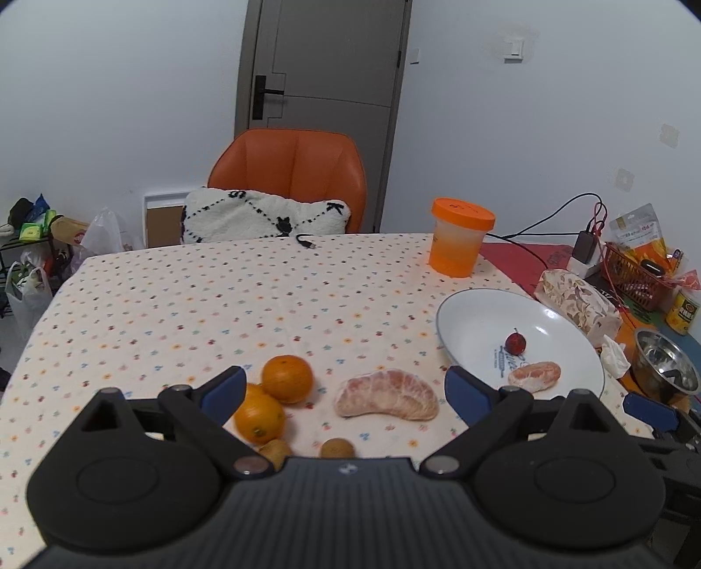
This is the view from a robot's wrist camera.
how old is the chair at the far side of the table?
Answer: Can't tell the chair's age from a photo.
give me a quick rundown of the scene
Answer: A table with a light patterned cloth has some fruit on it, a white plate, and a container with an orange lid. Behind it there's an orange-brown chair with a white and black cloth on it, in front of a grey door. The black gripper with blue pads is at the bottom of the frame, and there's clutter along the right side.
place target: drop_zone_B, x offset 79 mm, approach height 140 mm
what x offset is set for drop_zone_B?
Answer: The x offset for drop_zone_B is 79 mm.
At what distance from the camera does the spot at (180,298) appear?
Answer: 14.4in
